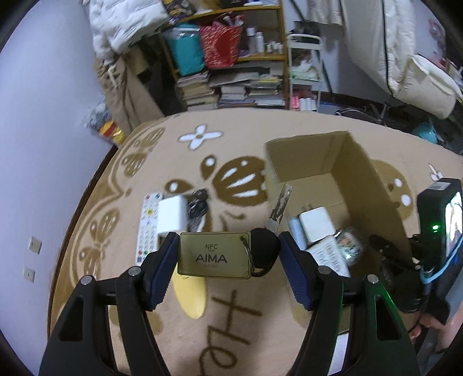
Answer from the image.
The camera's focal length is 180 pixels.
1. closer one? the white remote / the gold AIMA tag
the gold AIMA tag
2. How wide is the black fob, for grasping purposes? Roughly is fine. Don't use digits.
seventeen millimetres
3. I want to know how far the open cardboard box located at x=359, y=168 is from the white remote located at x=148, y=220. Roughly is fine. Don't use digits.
three hundred seventy-one millimetres
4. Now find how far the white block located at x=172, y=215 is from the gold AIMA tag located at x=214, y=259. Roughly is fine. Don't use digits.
two hundred five millimetres
